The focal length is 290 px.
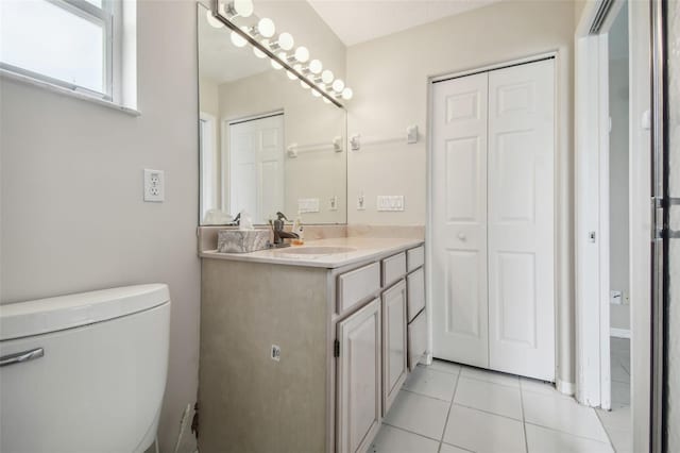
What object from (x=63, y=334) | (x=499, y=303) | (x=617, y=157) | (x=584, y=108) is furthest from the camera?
(x=617, y=157)

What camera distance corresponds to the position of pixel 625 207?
2.35 meters

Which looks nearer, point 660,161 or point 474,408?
point 660,161

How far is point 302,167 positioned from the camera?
1904 millimetres

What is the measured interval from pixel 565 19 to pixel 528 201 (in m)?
1.06

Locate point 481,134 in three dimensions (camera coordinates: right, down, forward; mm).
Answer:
(949, -615, 1924)

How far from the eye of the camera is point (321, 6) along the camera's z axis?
6.20 feet

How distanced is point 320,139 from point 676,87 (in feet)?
5.51

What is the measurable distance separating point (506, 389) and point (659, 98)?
1640mm

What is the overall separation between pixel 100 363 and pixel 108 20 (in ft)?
3.59

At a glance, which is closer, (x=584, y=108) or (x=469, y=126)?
(x=584, y=108)

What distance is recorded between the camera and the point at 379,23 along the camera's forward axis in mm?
2051

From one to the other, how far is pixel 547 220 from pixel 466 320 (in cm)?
82

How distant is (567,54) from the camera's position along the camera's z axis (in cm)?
166

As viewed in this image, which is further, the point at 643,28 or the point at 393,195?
the point at 393,195

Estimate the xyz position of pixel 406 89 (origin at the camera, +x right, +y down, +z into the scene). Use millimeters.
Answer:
(484, -994, 2094)

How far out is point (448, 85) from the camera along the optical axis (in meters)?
2.03

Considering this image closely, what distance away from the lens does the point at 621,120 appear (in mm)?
2375

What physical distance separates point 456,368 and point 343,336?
142 centimetres

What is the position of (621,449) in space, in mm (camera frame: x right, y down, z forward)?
(1233, 977, 1262)

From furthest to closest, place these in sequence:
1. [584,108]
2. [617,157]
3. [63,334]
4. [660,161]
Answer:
[617,157] > [584,108] > [660,161] > [63,334]

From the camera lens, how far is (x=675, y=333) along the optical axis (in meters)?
0.74

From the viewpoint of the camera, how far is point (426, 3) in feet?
6.06
